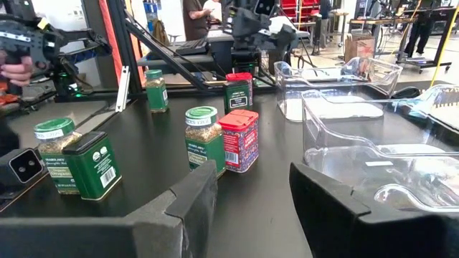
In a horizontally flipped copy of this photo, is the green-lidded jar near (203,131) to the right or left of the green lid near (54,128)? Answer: left
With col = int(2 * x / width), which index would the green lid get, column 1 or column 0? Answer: column 0
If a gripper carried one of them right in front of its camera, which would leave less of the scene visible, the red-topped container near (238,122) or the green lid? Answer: the red-topped container
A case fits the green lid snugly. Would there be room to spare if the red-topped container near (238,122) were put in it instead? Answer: no
